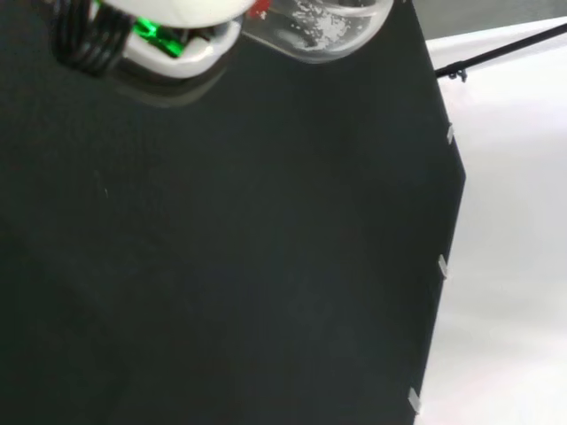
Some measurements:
I need the depth offset of the spot at pixel 493,136 relative to the spot at pixel 420,255, please. I need it in m. Answer in JSON. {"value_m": 0.226}
Okay, how far behind the spot at pixel 288,81 does the spot at pixel 438,320 sit? I need it in m. Answer in JSON. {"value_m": 0.341}
The spot at pixel 261,251 — depth? I need it in m. Answer in JSON. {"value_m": 0.501}
does the spot at pixel 493,67 exceed 0.9m in distance from the camera
Answer in JSON. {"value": true}
What's the range from the camera to the spot at pixel 253,242? I need it in m. Answer in JSON. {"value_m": 0.491}
